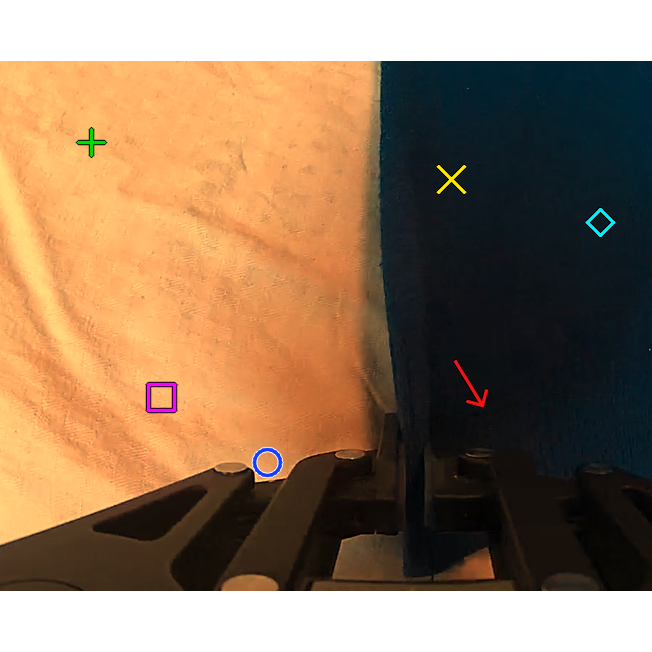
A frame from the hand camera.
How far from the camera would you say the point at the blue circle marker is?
15.0 cm

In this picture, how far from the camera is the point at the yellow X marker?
18.7 cm

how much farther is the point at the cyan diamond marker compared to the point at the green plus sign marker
3.4 cm

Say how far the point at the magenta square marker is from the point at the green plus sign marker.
8.8 cm

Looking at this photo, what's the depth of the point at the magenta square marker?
14.8 cm

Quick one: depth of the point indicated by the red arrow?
16.6 cm

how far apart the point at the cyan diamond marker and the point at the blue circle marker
15.8 cm

